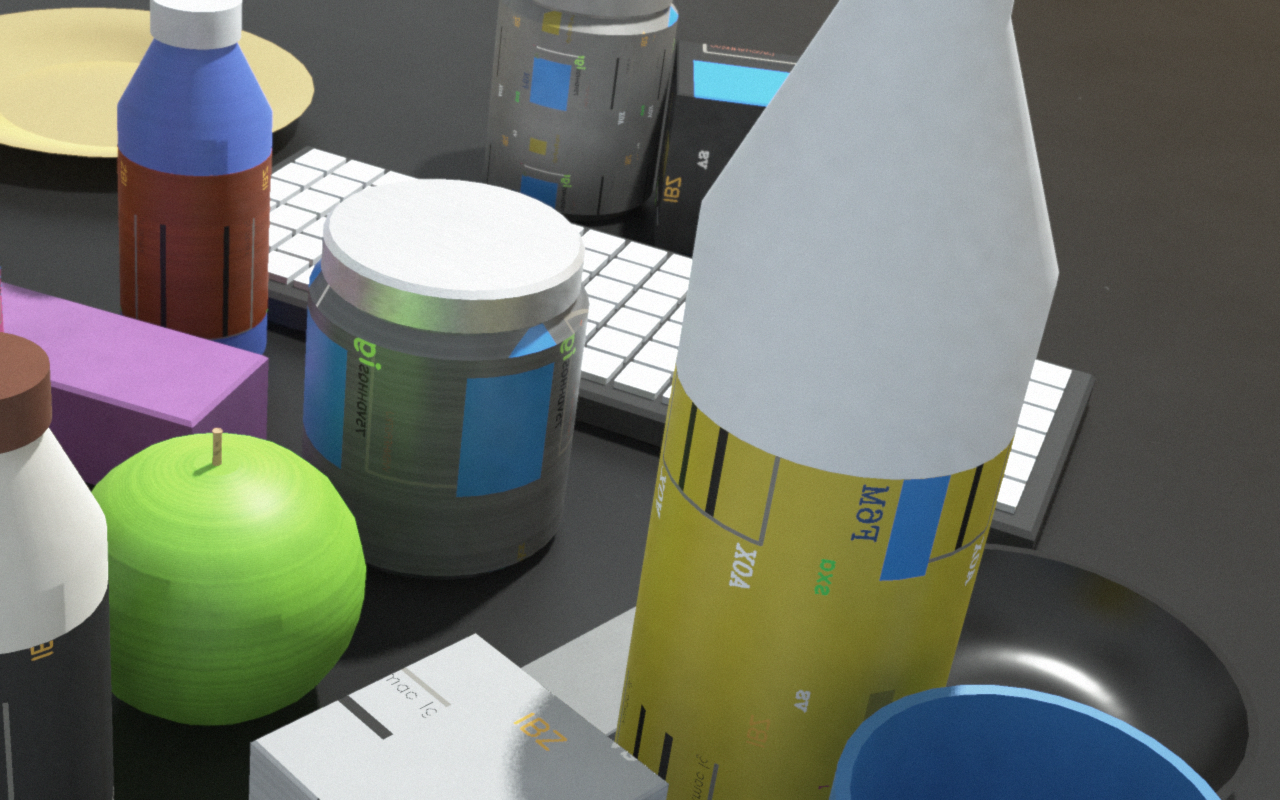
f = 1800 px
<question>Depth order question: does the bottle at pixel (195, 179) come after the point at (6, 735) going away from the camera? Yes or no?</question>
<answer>Yes</answer>
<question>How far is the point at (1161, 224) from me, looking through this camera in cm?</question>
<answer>Around 88.9 centimeters</answer>
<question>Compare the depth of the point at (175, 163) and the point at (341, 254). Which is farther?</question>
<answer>The point at (175, 163)</answer>
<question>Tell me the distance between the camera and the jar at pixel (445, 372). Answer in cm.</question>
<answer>Around 52.0 centimeters</answer>
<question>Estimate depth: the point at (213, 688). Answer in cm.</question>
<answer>Around 46.1 centimeters</answer>
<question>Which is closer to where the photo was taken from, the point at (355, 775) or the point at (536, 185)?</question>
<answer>The point at (355, 775)</answer>
